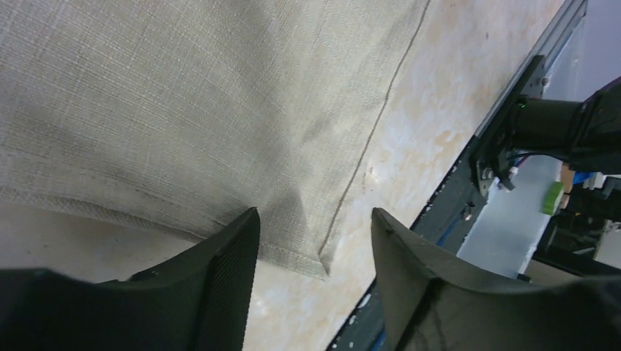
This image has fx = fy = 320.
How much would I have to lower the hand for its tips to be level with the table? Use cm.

To bring its tips level with the table, the hand must descend 3.0 centimeters.

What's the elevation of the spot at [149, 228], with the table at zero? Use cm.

Measured up from the table, the spot at [149, 228] is at 0.0 centimeters.

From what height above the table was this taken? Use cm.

The lens's height over the table is 12.8 centimeters.

